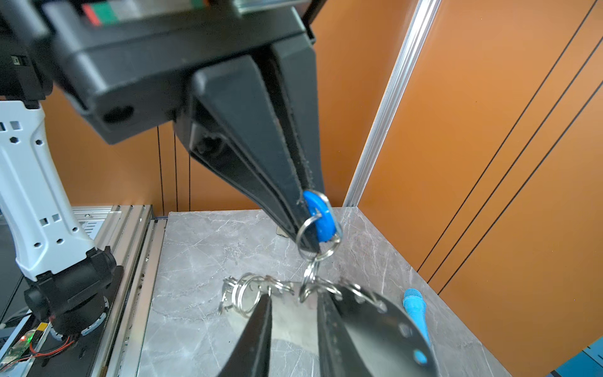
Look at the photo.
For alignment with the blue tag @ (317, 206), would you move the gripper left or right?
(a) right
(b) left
a

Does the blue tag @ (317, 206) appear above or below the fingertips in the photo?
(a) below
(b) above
b

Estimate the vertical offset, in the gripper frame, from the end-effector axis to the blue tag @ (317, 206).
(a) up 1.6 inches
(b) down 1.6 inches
a

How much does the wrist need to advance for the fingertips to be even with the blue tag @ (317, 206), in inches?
0.4 inches

